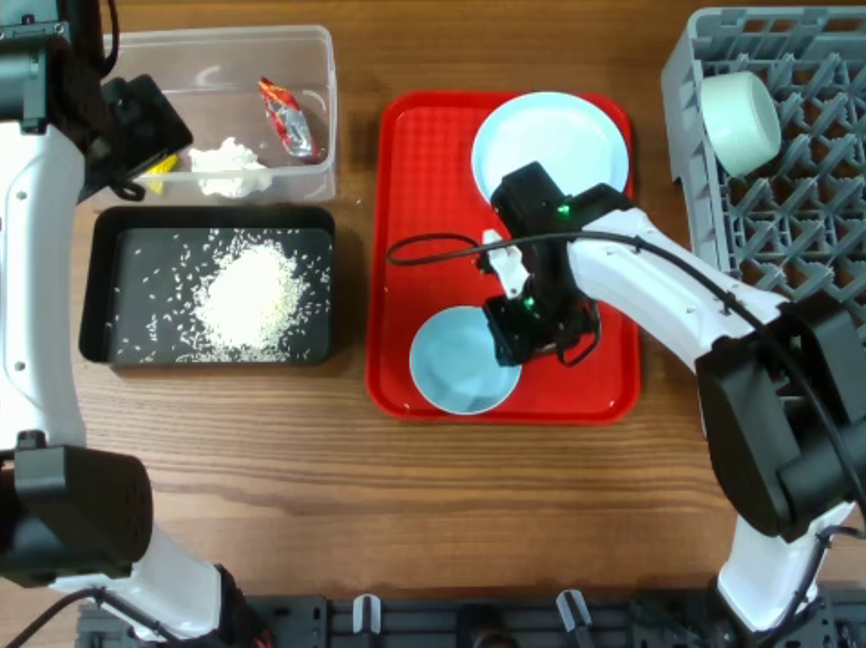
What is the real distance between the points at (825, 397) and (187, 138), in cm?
51.3
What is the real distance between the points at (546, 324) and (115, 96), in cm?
41.5
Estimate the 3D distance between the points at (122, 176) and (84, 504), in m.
0.311
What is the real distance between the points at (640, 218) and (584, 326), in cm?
21.8
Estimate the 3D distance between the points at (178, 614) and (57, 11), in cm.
42.7
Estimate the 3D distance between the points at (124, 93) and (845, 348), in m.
0.545
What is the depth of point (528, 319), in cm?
78.7
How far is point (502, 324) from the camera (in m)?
0.798
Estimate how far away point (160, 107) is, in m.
0.669
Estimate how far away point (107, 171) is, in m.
0.618
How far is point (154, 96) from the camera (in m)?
0.674
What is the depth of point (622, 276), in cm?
58.6
